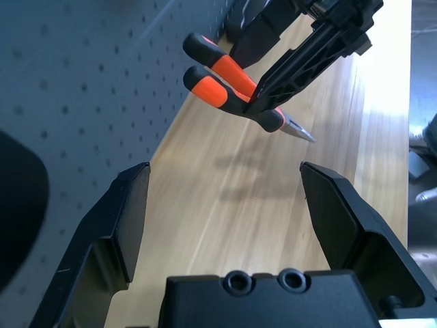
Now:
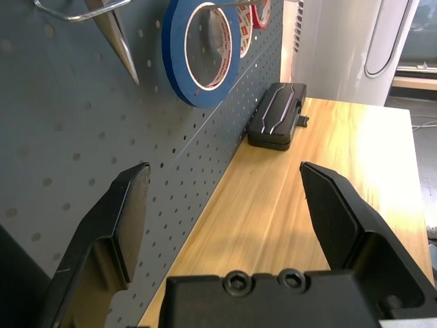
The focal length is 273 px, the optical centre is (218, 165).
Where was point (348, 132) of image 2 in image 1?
hidden
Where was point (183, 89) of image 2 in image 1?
out of view
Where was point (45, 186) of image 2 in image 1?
out of view
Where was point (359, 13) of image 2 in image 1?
out of view
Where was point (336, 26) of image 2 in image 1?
out of view
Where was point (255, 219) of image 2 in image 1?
[233, 119]
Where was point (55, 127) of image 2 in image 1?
out of view
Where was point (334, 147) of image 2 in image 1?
hidden
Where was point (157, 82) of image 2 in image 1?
out of view
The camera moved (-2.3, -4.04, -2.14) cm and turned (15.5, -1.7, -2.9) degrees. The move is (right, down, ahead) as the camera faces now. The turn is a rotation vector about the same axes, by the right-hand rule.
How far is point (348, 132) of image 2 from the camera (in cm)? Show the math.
Match in image 1: hidden, so can't triangulate
Depth by eye ≈ 58.2 cm
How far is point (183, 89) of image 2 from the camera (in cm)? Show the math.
Match in image 1: out of view, so can't triangulate
Depth by eye ≈ 25.0 cm
